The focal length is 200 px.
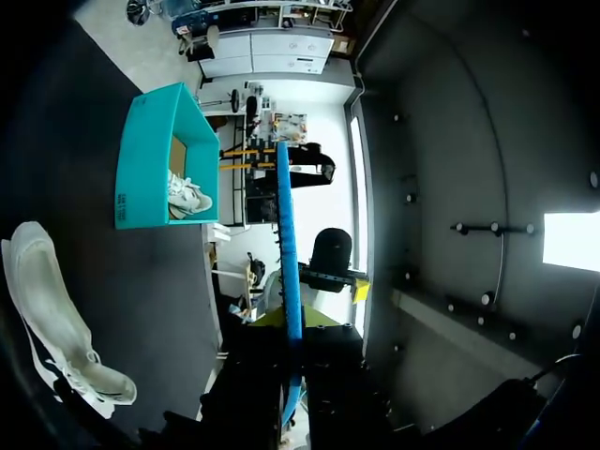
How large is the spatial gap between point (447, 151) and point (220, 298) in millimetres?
3924

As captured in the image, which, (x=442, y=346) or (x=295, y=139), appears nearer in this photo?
(x=442, y=346)

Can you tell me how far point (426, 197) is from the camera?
2.49 meters

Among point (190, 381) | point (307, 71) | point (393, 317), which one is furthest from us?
point (393, 317)

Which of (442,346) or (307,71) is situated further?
(307,71)

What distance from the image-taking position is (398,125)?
9.291 ft

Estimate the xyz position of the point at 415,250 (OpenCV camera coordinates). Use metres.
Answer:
(1.918, 0.340, 2.815)

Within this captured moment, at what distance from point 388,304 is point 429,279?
3.201 ft

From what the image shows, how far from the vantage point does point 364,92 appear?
2.80 meters

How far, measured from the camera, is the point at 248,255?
9.887 ft

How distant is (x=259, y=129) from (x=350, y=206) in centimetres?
205.3

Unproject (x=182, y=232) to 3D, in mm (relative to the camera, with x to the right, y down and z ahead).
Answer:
(-412, 7, 621)

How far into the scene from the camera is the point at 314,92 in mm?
2864

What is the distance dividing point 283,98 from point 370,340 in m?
4.81

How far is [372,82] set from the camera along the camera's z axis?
8.699 ft

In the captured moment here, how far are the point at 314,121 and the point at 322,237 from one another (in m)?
3.52

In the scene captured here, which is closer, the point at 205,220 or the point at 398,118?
the point at 205,220

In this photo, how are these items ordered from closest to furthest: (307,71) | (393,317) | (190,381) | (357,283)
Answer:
(357,283) < (190,381) < (307,71) < (393,317)

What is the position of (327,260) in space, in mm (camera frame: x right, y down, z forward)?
(50, 52, 333)

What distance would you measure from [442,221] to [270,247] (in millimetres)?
2653

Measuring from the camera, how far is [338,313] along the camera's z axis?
3.36 meters

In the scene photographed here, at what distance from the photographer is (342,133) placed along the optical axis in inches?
131.04

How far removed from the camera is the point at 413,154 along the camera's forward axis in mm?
2613
